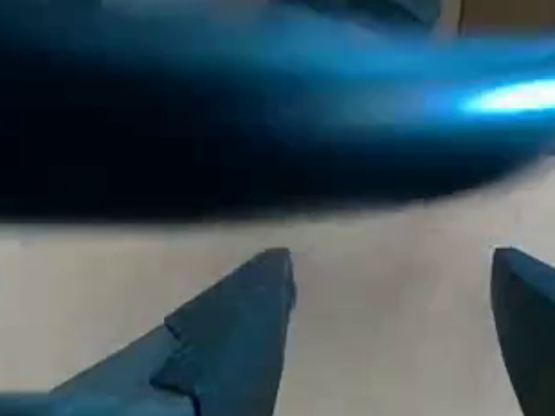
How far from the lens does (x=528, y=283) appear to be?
0.086 metres

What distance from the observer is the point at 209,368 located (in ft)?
0.215

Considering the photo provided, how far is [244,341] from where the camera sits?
0.248 ft

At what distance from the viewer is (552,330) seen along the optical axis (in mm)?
78

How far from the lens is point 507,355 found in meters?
0.095

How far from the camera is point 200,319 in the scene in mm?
77

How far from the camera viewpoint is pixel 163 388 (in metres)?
0.061

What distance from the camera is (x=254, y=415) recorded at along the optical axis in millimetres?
83

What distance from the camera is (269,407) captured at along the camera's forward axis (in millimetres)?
92
